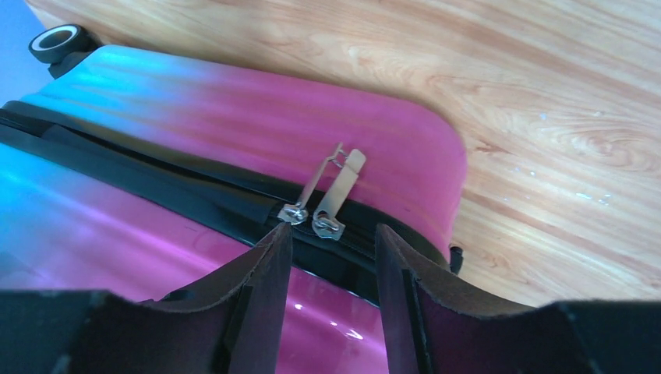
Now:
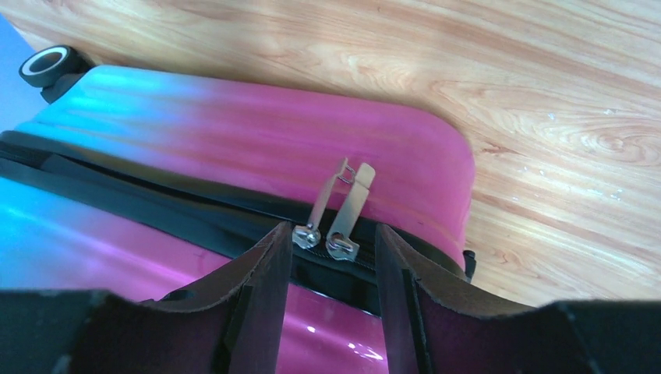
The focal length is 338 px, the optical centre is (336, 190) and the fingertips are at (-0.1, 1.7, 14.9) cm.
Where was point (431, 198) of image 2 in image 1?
[420, 189]
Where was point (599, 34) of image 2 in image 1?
[590, 35]
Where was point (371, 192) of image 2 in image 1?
[360, 176]
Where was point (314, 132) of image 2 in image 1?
[311, 118]
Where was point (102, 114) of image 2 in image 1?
[106, 91]
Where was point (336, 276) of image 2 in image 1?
[323, 255]
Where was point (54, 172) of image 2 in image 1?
[55, 142]
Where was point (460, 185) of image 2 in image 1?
[450, 178]
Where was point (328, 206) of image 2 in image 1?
[317, 187]
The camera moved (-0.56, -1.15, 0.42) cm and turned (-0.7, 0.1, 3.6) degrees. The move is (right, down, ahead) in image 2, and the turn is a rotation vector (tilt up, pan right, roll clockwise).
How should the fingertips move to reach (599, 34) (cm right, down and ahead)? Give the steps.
In image 1: (590, 35)
Lens distortion: small
With the camera's turn undone = (590, 35) rotated by (0.7, -0.1, -3.6) degrees = (580, 14)
Disparity in y = 14 - 34 = -20 px
Pixels from centre = 14 - 190 = -176 px
Depth = (focal length × move down - pixels from centre × move ahead) / disparity = (338 × (-1.15) - (-176) × 0.42) / (-20) = (-388.7 - (-73.92)) / (-20) = -314.78 / (-20) = 15.7 cm
Right of the camera ≈ 12.4 cm
Down from the camera ≈ -7.4 cm
Offset = (right, down, depth) - fingertips = (12.4, -7.4, 15.7) - (-0.1, 1.7, 14.9) = (12.5, -9.1, 0.8) cm
Between the fingers? no
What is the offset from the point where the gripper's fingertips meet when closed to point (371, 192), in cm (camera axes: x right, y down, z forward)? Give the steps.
In image 1: (360, 176)
Lens distortion: small
With the camera's turn undone = (360, 176) rotated by (0.7, -0.1, -3.6) degrees = (358, 170)
Disparity in y = 170 - 192 = -22 px
Pixels from centre = 170 - 190 = -20 px
Depth = (focal length × move down - pixels from centre × move ahead) / disparity = (338 × (-1.15) - (-20) × 0.42) / (-22) = (-388.7 - (-8.4)) / (-22) = -380.3 / (-22) = 17.3 cm
Right of the camera = (x - centre x) × depth / focal length = (371 - 336) × 17.3 / 338 = 1.8 cm
Down from the camera = (y - centre y) × depth / focal length = (192 - 190) × 17.3 / 338 = 0.1 cm
Offset = (right, down, depth) - fingertips = (1.8, 0.1, 17.3) - (-0.1, 1.7, 14.9) = (1.9, -1.6, 2.4) cm
Between the fingers? no
